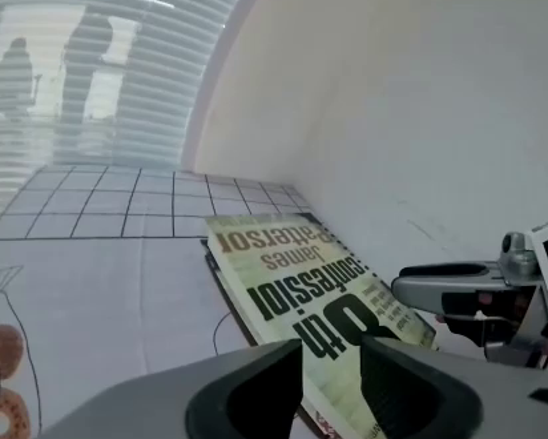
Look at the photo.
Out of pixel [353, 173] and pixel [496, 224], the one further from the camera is pixel [353, 173].
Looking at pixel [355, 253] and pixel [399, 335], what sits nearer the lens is pixel [399, 335].
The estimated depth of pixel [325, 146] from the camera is 0.491 m.
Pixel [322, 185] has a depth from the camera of 0.490 m.
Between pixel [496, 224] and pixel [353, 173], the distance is 0.292 m.
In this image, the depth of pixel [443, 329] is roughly 0.211 m.
